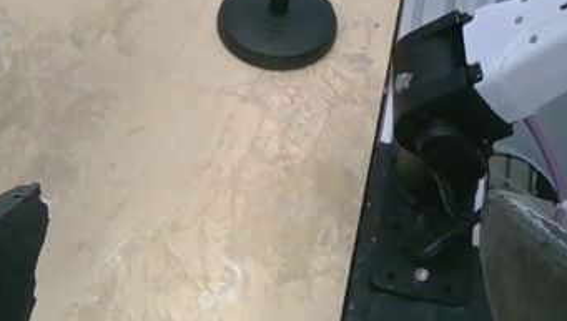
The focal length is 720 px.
Depth to the spot at pixel 9,87, please.
a. 23.1 inches
b. 44.5 inches
-> a
How far from the camera would you say the spot at pixel 469,105 is?
a. 17.0 inches
b. 9.1 inches
c. 31.7 inches
-> a
From the camera, how far is the spot at pixel 245,70?
a. 12.3 inches
b. 24.4 inches
c. 48.4 inches
-> b
How much distance separates the camera from the spot at pixel 65,120?
a. 4.6 inches
b. 22.6 inches
c. 7.8 inches
d. 13.3 inches
-> b
